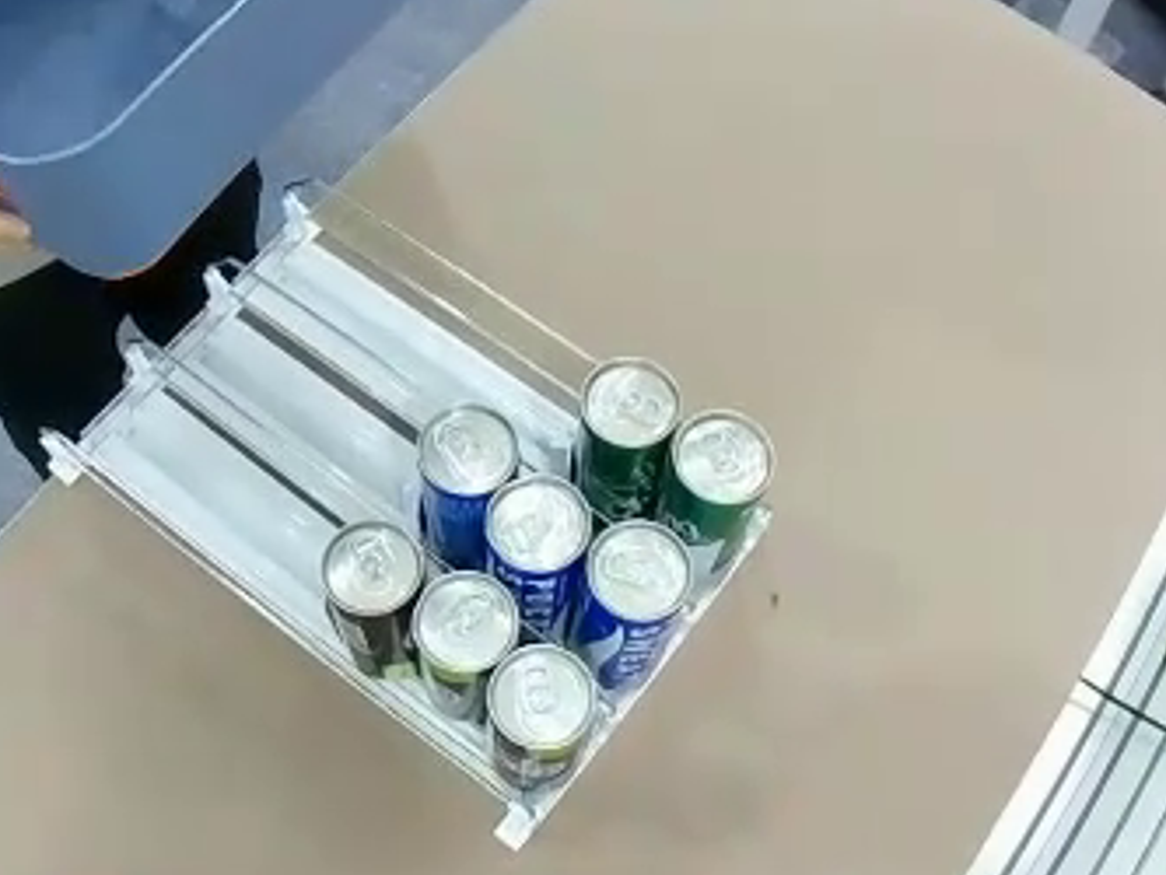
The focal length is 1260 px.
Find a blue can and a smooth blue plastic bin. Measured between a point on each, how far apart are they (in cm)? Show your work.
Blue can: at (635, 565), depth ≈ 59.7 cm
Smooth blue plastic bin: at (124, 54), depth ≈ 63.9 cm
Offset across the image ≈ 38.3 cm
Depth offset = 63.9 − 59.7 = 4.2 cm
Straight-line distance = √(offset across the image² + depth offset²) = √(38.3² + 4.2²) = 38.5 cm
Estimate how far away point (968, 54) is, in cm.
89.5
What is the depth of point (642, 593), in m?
0.593
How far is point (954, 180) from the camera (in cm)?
84.6
